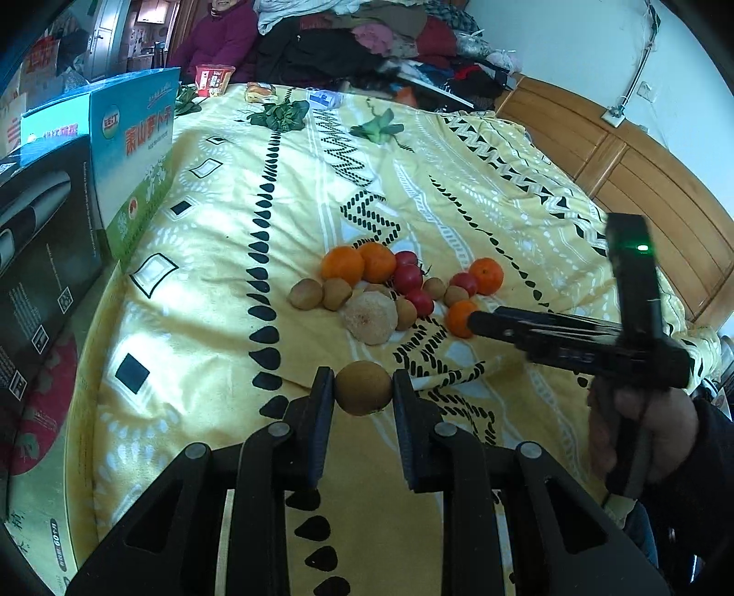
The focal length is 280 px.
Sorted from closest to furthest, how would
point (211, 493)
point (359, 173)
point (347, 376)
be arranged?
1. point (211, 493)
2. point (347, 376)
3. point (359, 173)

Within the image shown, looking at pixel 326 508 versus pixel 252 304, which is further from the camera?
pixel 252 304

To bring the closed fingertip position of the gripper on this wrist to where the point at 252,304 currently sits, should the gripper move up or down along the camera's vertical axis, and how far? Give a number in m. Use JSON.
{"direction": "up", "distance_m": 0.036}

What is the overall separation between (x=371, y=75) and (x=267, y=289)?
4.689 ft

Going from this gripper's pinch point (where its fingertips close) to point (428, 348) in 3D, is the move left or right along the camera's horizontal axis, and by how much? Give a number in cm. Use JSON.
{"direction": "right", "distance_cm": 4.7}

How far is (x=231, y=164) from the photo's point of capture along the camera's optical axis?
29.0 centimetres

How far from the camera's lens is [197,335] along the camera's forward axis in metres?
0.150

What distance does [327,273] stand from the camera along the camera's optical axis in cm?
23.2

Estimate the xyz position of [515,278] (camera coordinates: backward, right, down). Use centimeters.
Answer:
(-32.3, 19.0, -3.6)

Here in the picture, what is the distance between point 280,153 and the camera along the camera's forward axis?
0.364 m

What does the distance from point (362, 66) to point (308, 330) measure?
1.445 metres

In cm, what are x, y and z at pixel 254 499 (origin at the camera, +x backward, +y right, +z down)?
(-4.7, -2.4, 4.2)

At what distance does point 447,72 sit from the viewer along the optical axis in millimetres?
1038

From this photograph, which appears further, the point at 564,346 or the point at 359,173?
the point at 359,173

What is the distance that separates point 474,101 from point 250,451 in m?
1.582

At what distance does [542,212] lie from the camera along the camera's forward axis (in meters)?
0.534

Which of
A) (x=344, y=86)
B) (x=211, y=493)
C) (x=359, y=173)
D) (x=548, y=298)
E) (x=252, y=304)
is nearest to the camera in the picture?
(x=211, y=493)

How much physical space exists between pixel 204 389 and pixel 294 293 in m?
0.095

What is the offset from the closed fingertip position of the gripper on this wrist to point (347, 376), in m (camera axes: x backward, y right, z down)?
(0.022, -0.007, -0.007)

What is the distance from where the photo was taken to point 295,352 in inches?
6.42

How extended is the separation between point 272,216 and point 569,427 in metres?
0.359

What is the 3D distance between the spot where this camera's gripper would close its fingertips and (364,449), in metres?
0.049

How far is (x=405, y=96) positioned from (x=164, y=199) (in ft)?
4.428

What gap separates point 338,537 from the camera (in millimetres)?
106

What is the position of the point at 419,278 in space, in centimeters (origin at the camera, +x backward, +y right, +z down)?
(-25.8, 4.9, -2.5)

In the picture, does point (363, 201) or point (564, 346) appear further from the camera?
point (363, 201)

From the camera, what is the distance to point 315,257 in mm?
254
